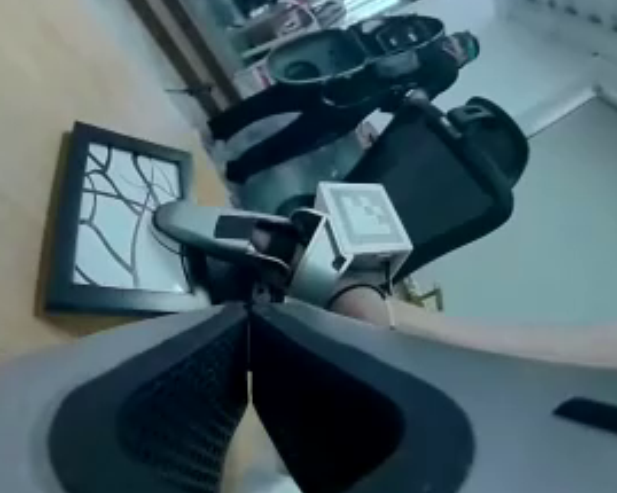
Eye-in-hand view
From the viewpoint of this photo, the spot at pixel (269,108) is 57.6in away.
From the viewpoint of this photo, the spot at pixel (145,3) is 53.5in away.
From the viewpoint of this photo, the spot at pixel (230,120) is 58.7in away.
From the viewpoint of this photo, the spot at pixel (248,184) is 65.5in away.
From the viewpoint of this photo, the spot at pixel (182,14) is 65.7in away.
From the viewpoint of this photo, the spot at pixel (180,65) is 65.7in away.
